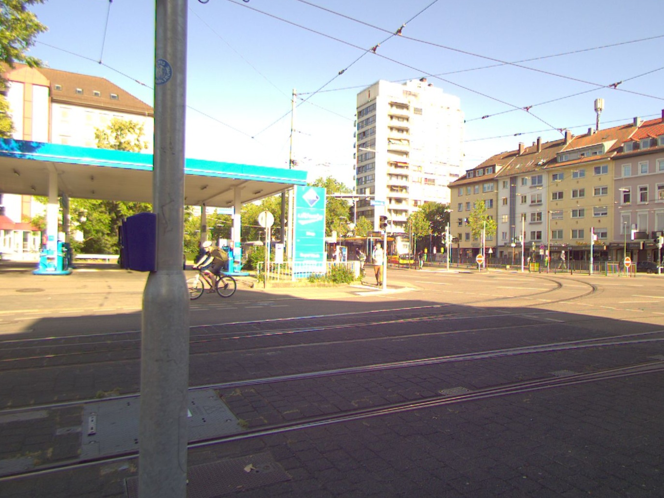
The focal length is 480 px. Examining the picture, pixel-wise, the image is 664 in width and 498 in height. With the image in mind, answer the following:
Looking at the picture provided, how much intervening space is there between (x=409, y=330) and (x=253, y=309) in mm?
4490

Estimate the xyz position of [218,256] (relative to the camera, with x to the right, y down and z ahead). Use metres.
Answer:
(-3.49, 0.22, 15.32)

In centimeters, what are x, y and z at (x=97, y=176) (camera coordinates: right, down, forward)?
(-1181, -355, 2553)

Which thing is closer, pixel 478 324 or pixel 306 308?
pixel 478 324

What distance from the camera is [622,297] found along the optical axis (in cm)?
1394

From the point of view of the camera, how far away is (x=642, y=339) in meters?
7.29

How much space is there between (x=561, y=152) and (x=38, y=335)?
73097 millimetres

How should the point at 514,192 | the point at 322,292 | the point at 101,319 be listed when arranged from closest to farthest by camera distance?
the point at 101,319 → the point at 322,292 → the point at 514,192

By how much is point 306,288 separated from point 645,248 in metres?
55.6

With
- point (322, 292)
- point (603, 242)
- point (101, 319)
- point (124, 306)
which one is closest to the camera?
point (101, 319)

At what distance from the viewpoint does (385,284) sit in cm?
1964

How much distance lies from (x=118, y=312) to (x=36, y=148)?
478 inches

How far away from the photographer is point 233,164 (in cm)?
2294

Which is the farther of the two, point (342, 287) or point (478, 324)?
point (342, 287)

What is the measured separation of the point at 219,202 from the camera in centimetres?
3797

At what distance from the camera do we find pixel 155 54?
166 centimetres

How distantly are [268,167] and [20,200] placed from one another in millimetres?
39286

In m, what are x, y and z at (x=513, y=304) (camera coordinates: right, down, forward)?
(4.75, 1.38, 12.13)

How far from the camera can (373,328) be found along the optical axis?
8326mm

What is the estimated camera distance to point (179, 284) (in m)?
17.8

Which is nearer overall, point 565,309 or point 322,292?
point 565,309

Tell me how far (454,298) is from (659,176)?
5539cm

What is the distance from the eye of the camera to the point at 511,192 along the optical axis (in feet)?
249
